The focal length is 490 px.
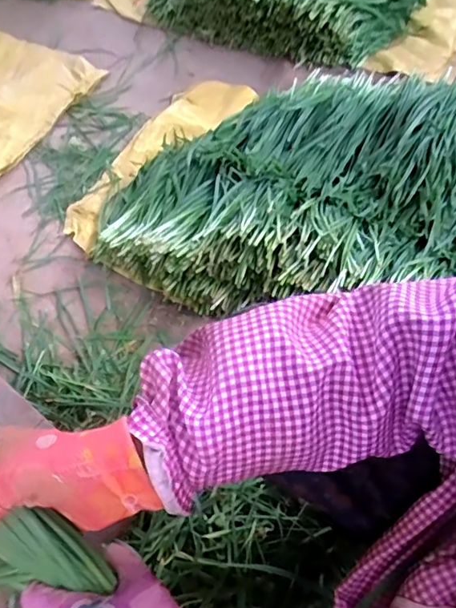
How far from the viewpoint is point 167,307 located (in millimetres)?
906

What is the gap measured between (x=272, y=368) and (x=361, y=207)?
24.06 inches

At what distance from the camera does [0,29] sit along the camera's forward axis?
1434mm

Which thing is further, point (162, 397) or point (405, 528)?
point (405, 528)

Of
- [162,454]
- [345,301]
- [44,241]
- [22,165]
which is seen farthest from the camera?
[22,165]

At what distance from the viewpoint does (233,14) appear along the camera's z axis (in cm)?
129.3

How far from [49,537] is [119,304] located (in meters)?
0.66

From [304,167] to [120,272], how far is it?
15.02 inches

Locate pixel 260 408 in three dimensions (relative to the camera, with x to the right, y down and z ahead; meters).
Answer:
(0.020, 0.066, 0.297)

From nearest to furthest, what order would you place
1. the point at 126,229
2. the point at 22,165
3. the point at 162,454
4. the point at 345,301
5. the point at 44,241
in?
the point at 162,454 → the point at 345,301 → the point at 126,229 → the point at 44,241 → the point at 22,165

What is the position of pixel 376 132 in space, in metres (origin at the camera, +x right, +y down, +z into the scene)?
(0.271, -0.299, 0.959)

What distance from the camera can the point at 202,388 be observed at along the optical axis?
1.030 ft

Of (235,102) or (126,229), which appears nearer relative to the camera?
(126,229)

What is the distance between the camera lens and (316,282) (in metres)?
0.75

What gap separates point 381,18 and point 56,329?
41.29 inches

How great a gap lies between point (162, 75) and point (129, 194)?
0.44 meters

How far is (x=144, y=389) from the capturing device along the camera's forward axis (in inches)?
12.35

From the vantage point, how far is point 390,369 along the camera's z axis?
304mm

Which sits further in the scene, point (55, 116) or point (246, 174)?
point (55, 116)

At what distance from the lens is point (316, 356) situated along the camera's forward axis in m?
0.31

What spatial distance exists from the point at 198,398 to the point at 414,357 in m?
0.14

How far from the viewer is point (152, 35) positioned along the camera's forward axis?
1401 mm

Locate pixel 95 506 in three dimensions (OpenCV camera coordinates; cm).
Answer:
(-8.1, 12.5, 28.8)
